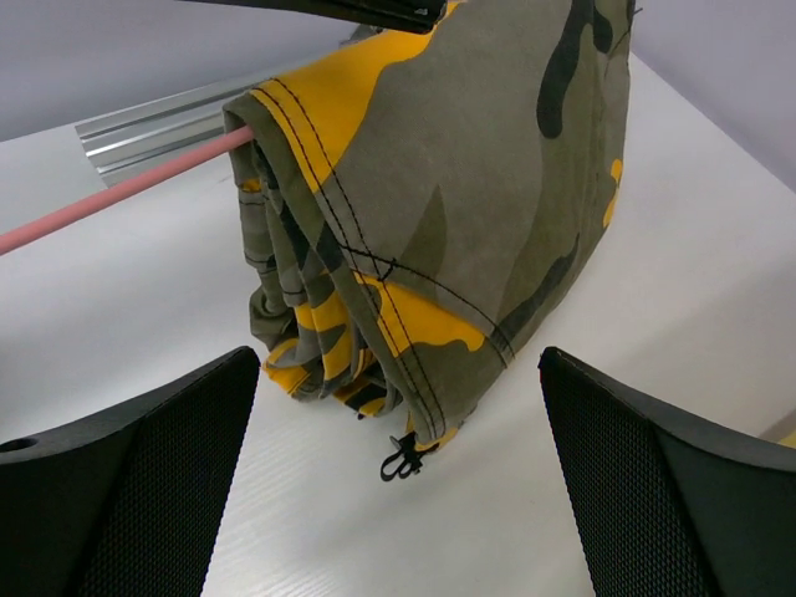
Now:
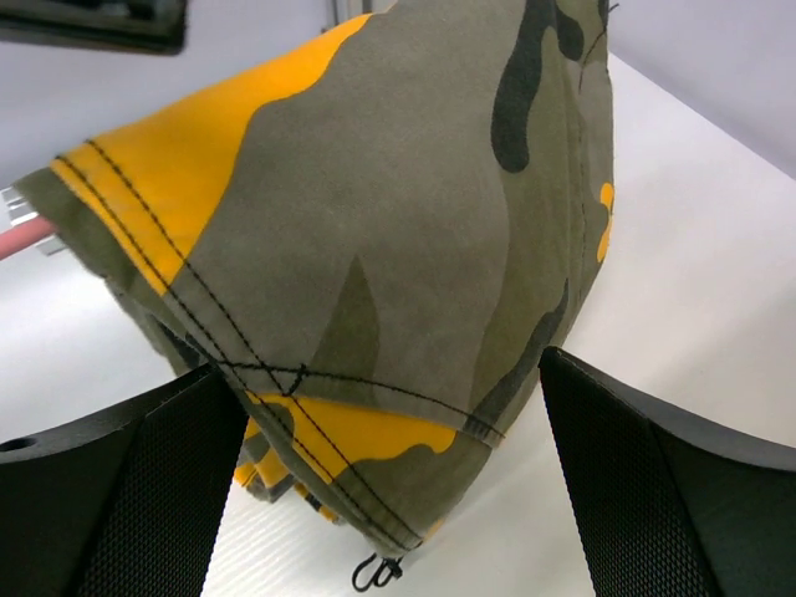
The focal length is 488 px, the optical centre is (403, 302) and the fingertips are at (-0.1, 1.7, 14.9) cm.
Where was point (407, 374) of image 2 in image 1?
[459, 282]
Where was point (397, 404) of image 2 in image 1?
[449, 303]
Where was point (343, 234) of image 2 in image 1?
[431, 167]
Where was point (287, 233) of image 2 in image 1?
[396, 160]
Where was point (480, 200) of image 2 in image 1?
[524, 157]
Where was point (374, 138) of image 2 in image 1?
[458, 98]
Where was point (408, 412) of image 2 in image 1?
[455, 310]
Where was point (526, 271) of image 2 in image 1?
[549, 219]
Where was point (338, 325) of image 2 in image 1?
[421, 233]
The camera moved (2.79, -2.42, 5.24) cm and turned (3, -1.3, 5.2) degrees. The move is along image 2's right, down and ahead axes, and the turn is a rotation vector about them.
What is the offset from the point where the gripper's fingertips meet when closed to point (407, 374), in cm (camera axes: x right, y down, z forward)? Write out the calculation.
Same point in image 1: (459, 282)
Lens distortion: small
With the camera's turn undone = (459, 282) rotated by (-3, 1.3, -5.2) degrees = (469, 302)
Disparity in y = 302 - 374 = -72 px
Pixels from centre = 302 - 302 = 0 px
Depth = (focal length × move down - pixels from centre × move ahead) / disparity = (488 × (-2.42) - 0 × 5.24) / (-72) = (-1180.96 - 0) / (-72) = -1180.96 / (-72) = 16.4 cm
Right of the camera = (x - centre x) × depth / focal length = (407 - 403) × 16.4 / 488 = 0.1 cm
Down from the camera = (y - centre y) × depth / focal length = (374 - 302) × 16.4 / 488 = 2.4 cm
Offset = (right, down, depth) - fingertips = (0.1, 2.4, 16.4) - (-0.1, 1.7, 14.9) = (0.2, 0.7, 1.5) cm
Between the fingers? maybe
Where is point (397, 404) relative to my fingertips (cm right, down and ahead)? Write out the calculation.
Same point in image 1: (449, 303)
Lens distortion: small
With the camera's turn undone = (449, 303) rotated by (-3, 1.3, -5.2) degrees = (461, 324)
Disparity in y = 324 - 404 = -80 px
Pixels from centre = 324 - 302 = 22 px
Depth = (focal length × move down - pixels from centre × move ahead) / disparity = (488 × (-2.42) - 22 × 5.24) / (-80) = (-1180.96 - 115.28) / (-80) = -1296.24 / (-80) = 16.2 cm
Right of the camera = (x - centre x) × depth / focal length = (397 - 403) × 16.2 / 488 = -0.2 cm
Down from the camera = (y - centre y) × depth / focal length = (404 - 302) × 16.2 / 488 = 3.4 cm
Offset = (right, down, depth) - fingertips = (-0.2, 3.4, 16.2) - (-0.1, 1.7, 14.9) = (-0.1, 1.7, 1.3) cm
Between the fingers? no
